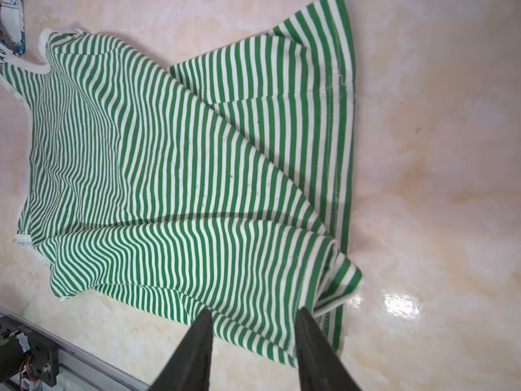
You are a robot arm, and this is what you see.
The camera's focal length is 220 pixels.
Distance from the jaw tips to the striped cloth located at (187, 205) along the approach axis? 13.4 centimetres forward.
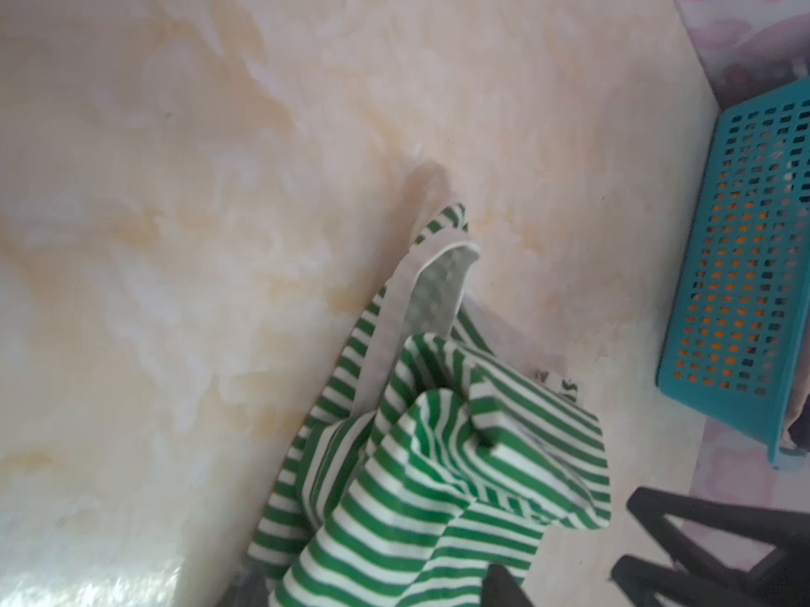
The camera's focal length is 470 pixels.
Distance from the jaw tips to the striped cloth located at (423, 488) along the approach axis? 6.6 centimetres forward.
